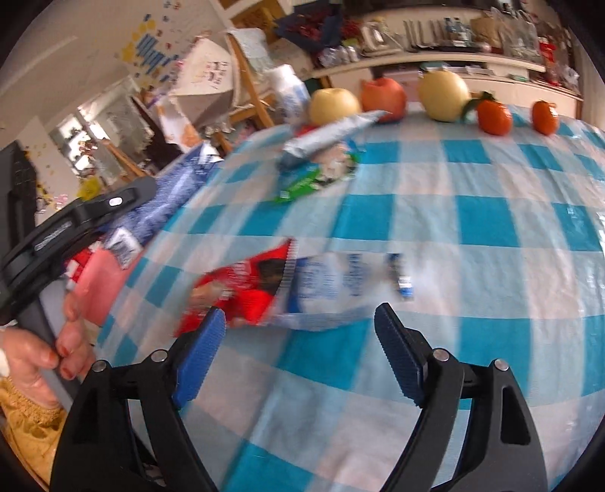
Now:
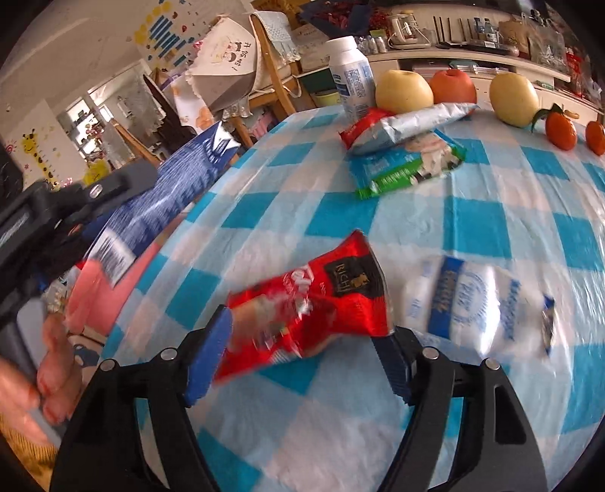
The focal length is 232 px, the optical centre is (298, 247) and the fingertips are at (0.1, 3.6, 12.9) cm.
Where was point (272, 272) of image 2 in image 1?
[214, 264]
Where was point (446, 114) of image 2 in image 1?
[349, 125]
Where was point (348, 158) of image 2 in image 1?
[279, 172]
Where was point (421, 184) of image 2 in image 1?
[327, 187]
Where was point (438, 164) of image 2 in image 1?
[337, 170]
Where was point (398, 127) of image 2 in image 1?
[301, 145]
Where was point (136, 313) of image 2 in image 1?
[125, 302]
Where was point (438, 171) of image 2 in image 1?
[339, 175]
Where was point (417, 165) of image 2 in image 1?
[316, 173]
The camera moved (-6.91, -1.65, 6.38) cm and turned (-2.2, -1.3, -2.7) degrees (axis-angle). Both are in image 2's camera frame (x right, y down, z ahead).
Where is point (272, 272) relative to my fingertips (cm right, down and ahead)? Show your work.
Same point in image 1: (214, 264)
Lens distortion: too large to triangulate
Depth ≈ 18.1 cm
Right of the camera = (x − centre x) × depth / focal length = (272 − 298) × 18.1 / 232 = -2.0 cm
Down from the camera = (y − centre y) × depth / focal length = (272 − 247) × 18.1 / 232 = 2.0 cm
Offset = (right, down, depth) − fingertips = (-2.0, 2.0, 18.1) − (0.1, 3.6, 12.9) = (-2.1, -1.6, 5.2) cm
Would the fingertips close on that exact spot? no
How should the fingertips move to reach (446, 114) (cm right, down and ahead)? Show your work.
Same point in image 1: (349, 125)
Lens distortion: too large to triangulate
Depth ≈ 15.5 cm
Right of the camera ≈ 13.6 cm
Down from the camera ≈ -12.2 cm
Offset = (right, down, depth) − fingertips = (13.6, -12.2, 15.5) − (0.1, 3.6, 12.9) = (13.5, -15.8, 2.6) cm
Would the fingertips close on that exact spot? no
